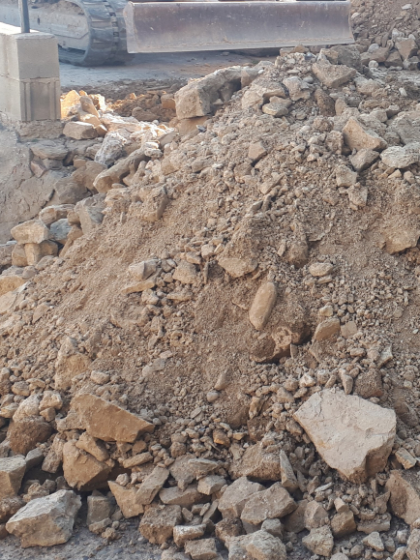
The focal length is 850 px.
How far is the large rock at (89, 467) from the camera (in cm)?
251.2
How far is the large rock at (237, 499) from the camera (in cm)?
237.5
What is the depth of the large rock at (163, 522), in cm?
235.7
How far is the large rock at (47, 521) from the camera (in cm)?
236.3
